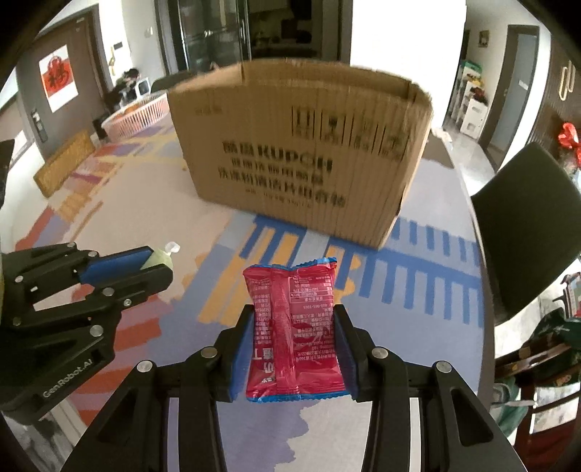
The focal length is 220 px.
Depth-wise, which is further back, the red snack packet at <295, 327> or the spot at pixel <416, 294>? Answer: the spot at pixel <416, 294>
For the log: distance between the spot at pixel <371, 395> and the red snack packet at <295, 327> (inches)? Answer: 2.0in
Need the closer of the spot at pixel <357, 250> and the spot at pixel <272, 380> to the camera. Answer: the spot at pixel <272, 380>
